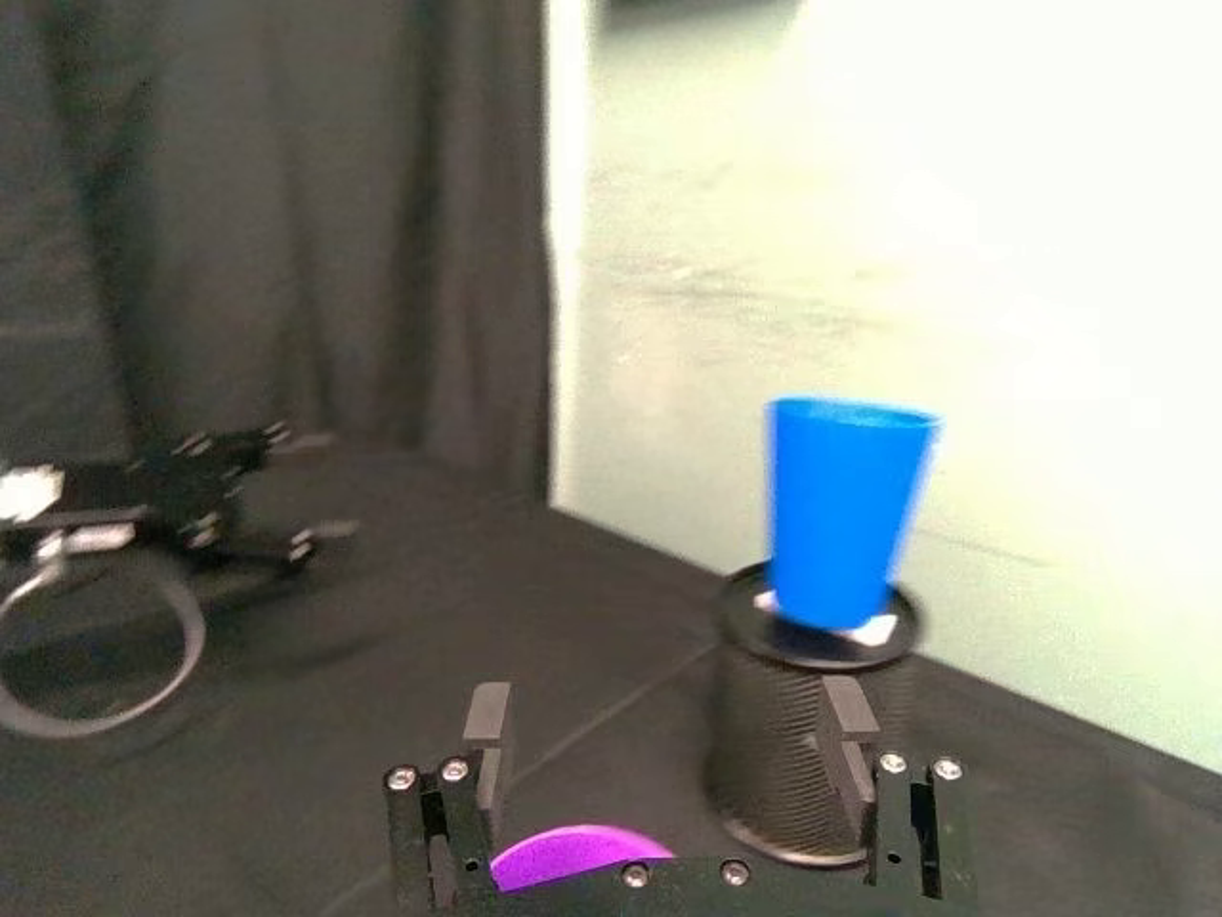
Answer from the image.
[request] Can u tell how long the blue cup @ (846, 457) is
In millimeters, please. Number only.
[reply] 94
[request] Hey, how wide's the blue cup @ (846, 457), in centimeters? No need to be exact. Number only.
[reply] 5
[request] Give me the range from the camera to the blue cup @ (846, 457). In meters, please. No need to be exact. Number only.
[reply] 0.26
